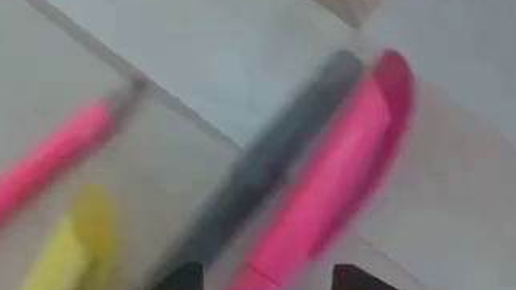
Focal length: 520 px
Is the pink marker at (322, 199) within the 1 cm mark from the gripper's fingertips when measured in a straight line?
Nope
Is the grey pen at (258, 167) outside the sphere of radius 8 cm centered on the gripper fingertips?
Nope
